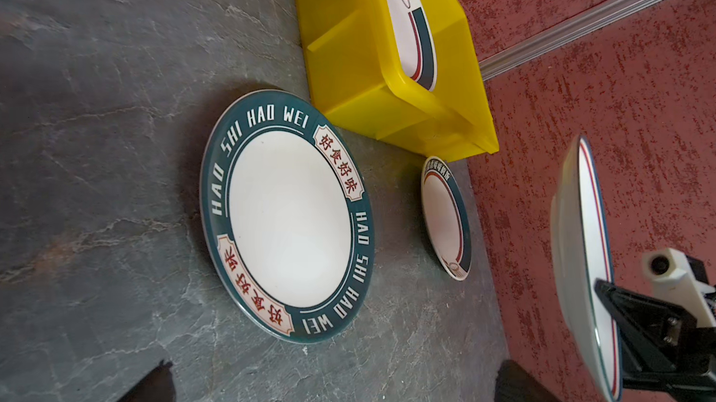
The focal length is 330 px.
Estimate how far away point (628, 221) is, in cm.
62.6
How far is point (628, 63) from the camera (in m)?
0.646
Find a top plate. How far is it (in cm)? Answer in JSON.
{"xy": [285, 207], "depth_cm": 25.9}
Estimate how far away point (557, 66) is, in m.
0.719
